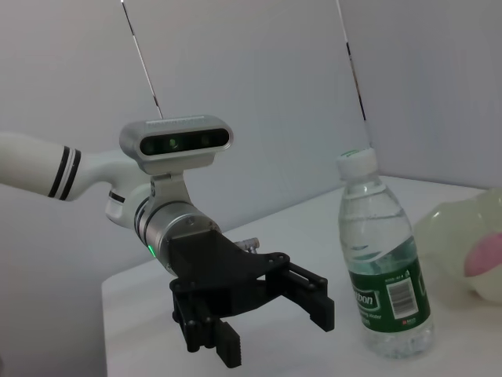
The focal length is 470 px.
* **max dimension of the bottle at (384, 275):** 17.7 centimetres
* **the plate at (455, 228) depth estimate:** 53.8 centimetres
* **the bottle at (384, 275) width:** 5.8 centimetres
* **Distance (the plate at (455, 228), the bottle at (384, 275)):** 19.8 centimetres
